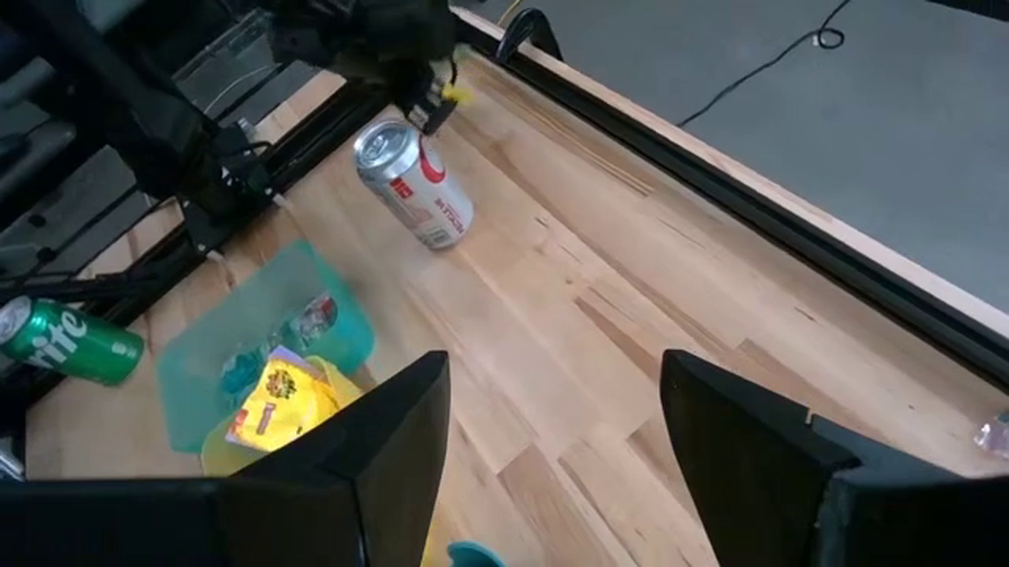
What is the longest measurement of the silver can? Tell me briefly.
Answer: My estimate is 12.9 centimetres.
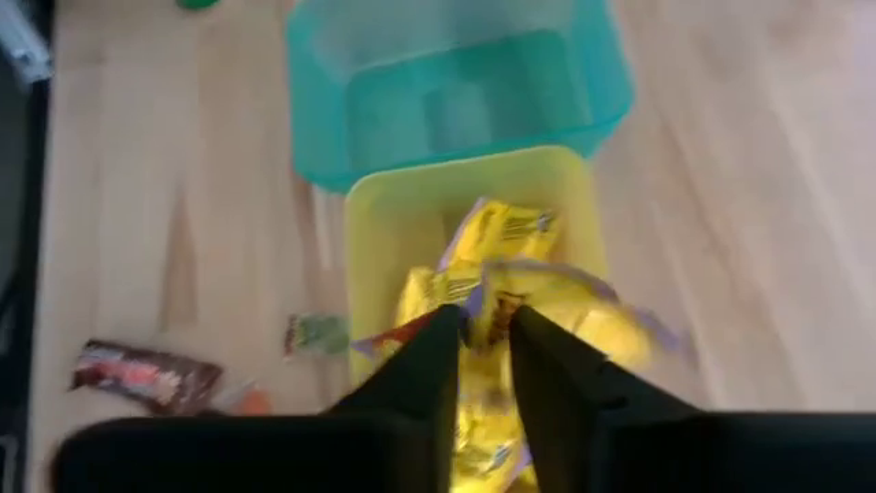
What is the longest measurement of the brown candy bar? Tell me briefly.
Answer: My estimate is 9.2 centimetres.
